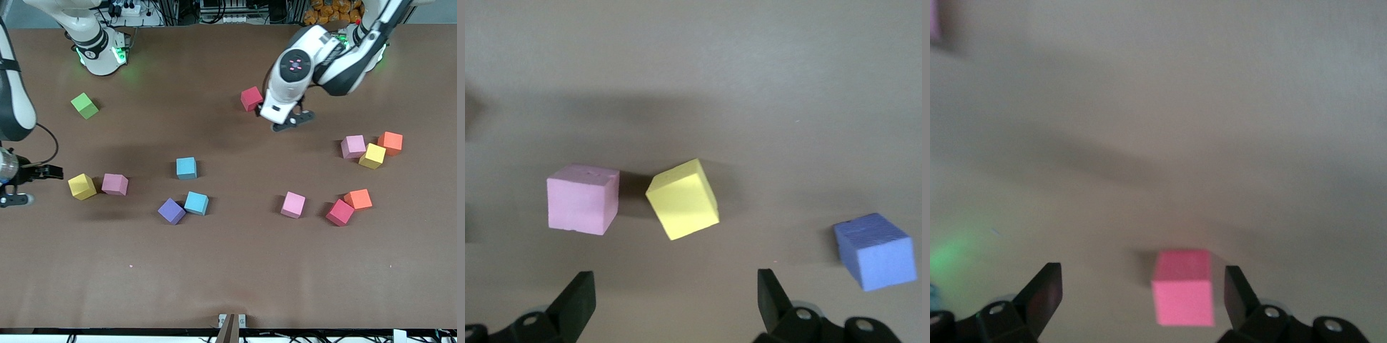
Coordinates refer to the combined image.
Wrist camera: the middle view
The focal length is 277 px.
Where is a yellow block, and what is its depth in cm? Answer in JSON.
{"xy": [682, 199], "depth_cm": 29.2}
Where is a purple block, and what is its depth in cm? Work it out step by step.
Pixel: (877, 250)
Endpoints: (868, 215), (885, 286)
Size in the image = √((885 - 868)² + (286 - 215)²) = 73 px
Actual size ≈ 8.3 cm
Distance = focal length × actual size / size in the image = 277 × 8.3 / 73 = 31.5 cm
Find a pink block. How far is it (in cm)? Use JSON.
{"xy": [582, 199], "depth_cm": 29.4}
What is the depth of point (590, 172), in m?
0.323
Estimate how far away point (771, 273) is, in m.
0.141
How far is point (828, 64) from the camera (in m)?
0.297
